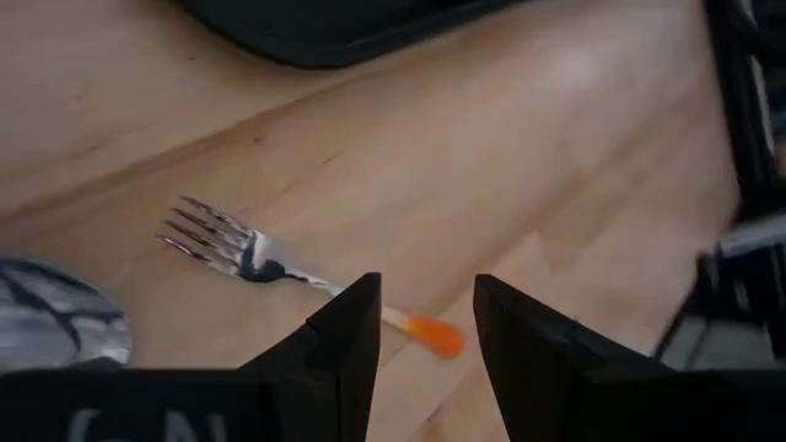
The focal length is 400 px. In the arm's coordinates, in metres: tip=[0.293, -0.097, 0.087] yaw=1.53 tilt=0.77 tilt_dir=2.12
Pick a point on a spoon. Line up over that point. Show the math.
Spoon: at (50, 316)
Going straight down, the gripper lands at: (288, 274)
Error right in the picture ≈ -0.084 m
Error up in the picture ≈ -0.010 m
Picture right, in the arm's axes = (cos(yaw), sin(yaw)) = (cos(1.53), sin(1.53)) = (0.041, 0.999)
Picture up, in the arm's axes = (-sin(yaw), cos(yaw)) = (-0.999, 0.041)
Move = error right * picture right + error up * picture up = -0.084 * (0.041, 0.999) + (-0.010) * (-0.999, 0.041) = (0.007, -0.084) m
New position = tip + move = (0.293, -0.097) + (0.007, -0.084) = (0.300, -0.181) m
Length of the move = sqrt(0.007^2 + (-0.084)^2) = 0.084 m
Lined up before moving (within 0.02 m)? 0.084 >= 0.02, so no
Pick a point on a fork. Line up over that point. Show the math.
Fork: at (246, 255)
Going straight down, the gripper lands at: (288, 274)
Error right in the picture ≈ -0.019 m
Error up in the picture ≈ 0.009 m
Picture right, in the arm's axes = (cos(yaw), sin(yaw)) = (cos(1.53), sin(1.53)) = (0.041, 0.999)
Picture up, in the arm's axes = (-sin(yaw), cos(yaw)) = (-0.999, 0.041)
Move = error right * picture right + error up * picture up = -0.019 * (0.041, 0.999) + 0.009 * (-0.999, 0.041) = (-0.010, -0.019) m
New position = tip + move = (0.293, -0.097) + (-0.010, -0.019) = (0.283, -0.116) m
Length of the move = sqrt((-0.010)^2 + (-0.019)^2) = 0.021 m
Lined up before moving (within 0.02 m)? 0.021 >= 0.02, so no
